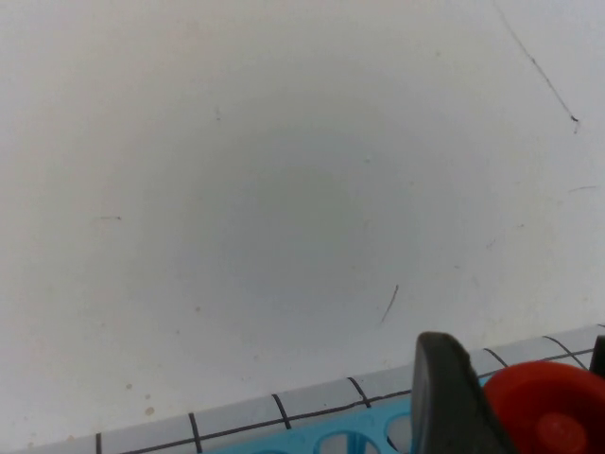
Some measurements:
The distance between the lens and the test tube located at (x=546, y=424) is 0.124 m.
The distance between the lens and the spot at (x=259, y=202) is 0.316 m.
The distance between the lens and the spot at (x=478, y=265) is 0.394 m.
